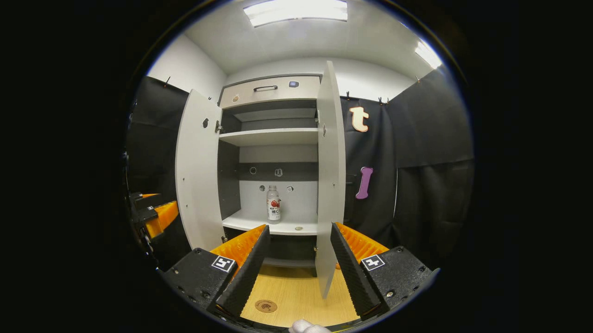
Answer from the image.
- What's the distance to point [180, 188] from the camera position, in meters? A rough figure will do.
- 0.33 meters
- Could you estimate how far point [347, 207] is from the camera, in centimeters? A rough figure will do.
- 105 centimeters
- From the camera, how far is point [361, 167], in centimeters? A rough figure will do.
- 104 centimeters
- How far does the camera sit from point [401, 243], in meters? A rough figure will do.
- 0.82 meters
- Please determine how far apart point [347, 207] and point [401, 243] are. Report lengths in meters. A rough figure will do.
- 0.71 meters
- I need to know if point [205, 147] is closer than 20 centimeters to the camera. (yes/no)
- no
